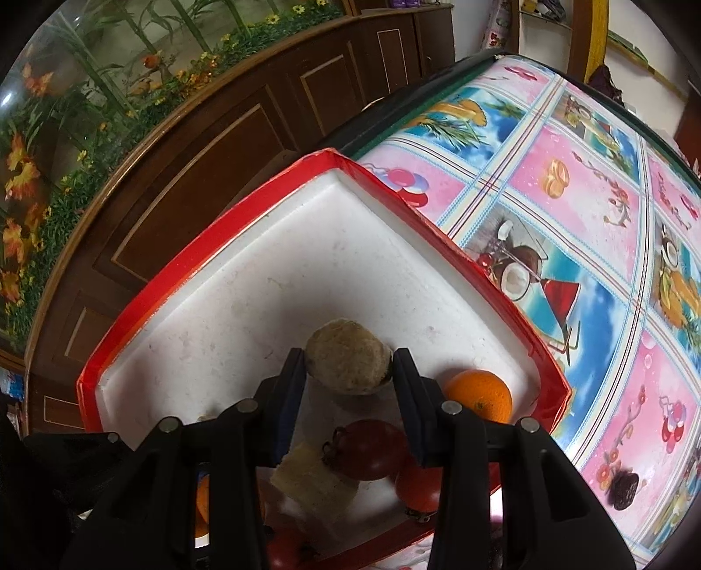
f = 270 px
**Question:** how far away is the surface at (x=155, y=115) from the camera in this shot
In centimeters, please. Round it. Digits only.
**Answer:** 48

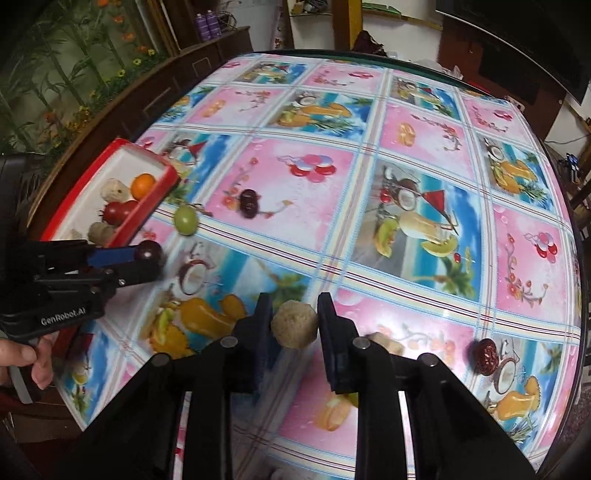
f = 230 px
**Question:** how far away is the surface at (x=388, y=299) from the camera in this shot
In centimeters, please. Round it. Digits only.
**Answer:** 16

